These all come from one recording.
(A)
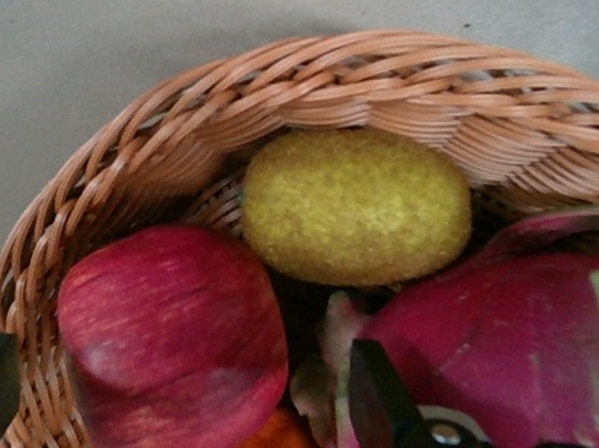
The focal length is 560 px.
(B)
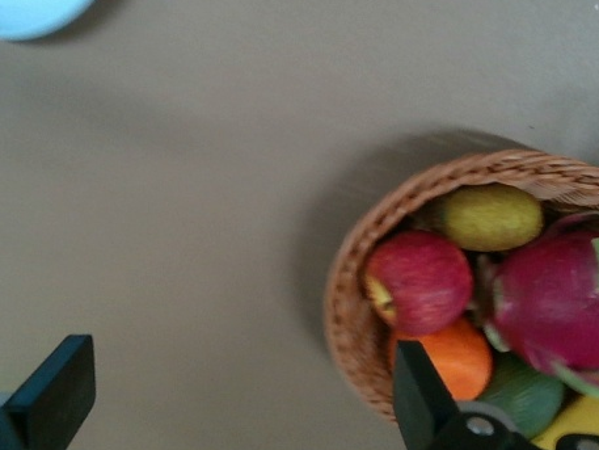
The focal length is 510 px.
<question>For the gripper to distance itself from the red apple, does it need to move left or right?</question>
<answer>left</answer>
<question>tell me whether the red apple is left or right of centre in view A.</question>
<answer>left</answer>
